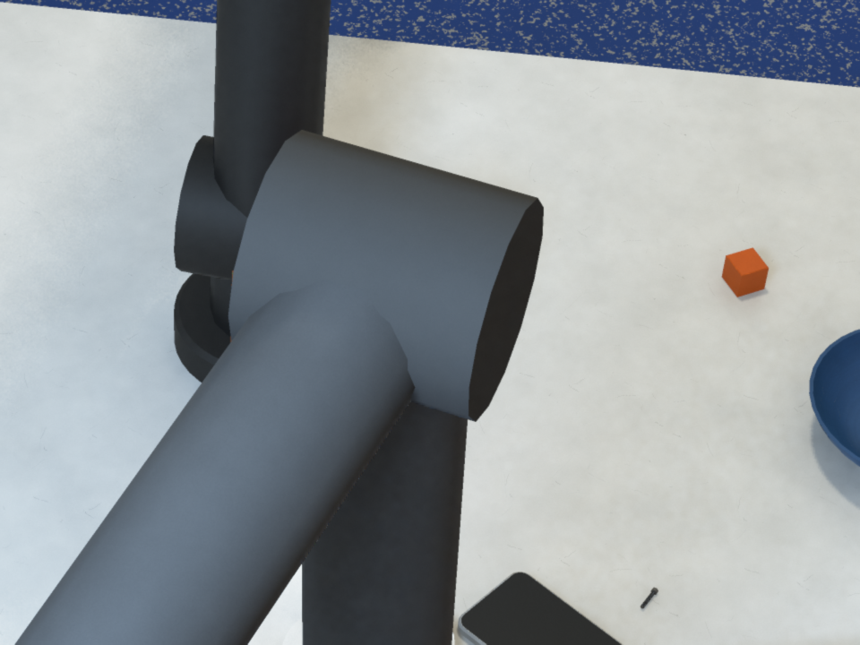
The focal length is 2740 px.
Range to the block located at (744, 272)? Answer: Estimated at 7.0 feet.
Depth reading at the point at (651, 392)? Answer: About 6.8 feet.
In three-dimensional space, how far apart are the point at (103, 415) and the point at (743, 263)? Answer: Close to 1.7 feet.
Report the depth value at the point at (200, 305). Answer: Depth: 6.8 feet.
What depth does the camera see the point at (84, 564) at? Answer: It's 3.5 feet away.
